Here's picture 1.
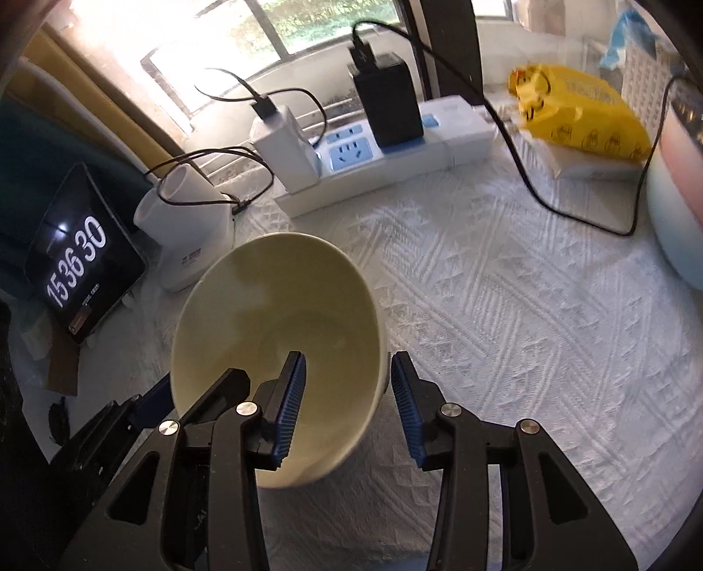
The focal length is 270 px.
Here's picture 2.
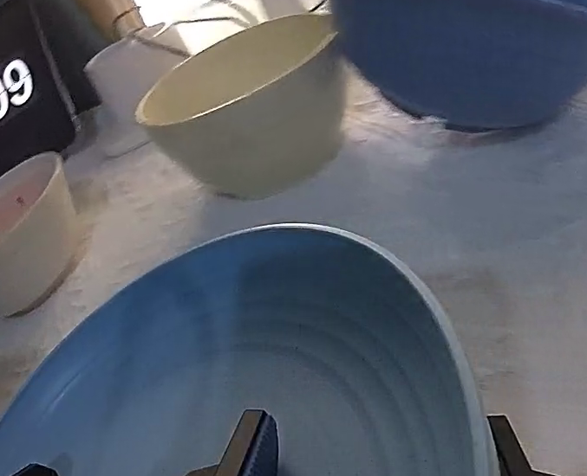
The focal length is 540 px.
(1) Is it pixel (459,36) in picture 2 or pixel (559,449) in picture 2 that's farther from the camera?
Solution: Of pixel (459,36) in picture 2 and pixel (559,449) in picture 2, the more distant from the viewpoint is pixel (459,36) in picture 2.
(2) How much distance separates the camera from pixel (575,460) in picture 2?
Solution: Relative to the camera, pixel (575,460) in picture 2 sits at a depth of 4.9 inches.
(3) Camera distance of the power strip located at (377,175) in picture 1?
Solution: Relative to the camera, the power strip located at (377,175) in picture 1 sits at a depth of 7.6 inches.
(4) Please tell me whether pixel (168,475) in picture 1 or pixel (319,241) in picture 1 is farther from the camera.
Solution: Out of pixel (168,475) in picture 1 and pixel (319,241) in picture 1, the one further from the camera is pixel (319,241) in picture 1.
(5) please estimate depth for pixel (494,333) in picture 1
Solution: From the lens, pixel (494,333) in picture 1 is about 5.4 inches away.
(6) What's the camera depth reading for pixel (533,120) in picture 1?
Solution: The estimated depth of pixel (533,120) in picture 1 from the camera is 5.0 inches.
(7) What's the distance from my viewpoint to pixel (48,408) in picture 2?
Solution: From the lens, pixel (48,408) in picture 2 is about 7.3 inches away.
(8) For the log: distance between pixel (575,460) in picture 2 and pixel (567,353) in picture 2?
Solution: Measured in 3D, the distance from pixel (575,460) in picture 2 to pixel (567,353) in picture 2 is 1.5 inches.
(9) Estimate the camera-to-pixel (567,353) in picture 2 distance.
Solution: Pixel (567,353) in picture 2 has a depth from the camera of 5.9 inches.
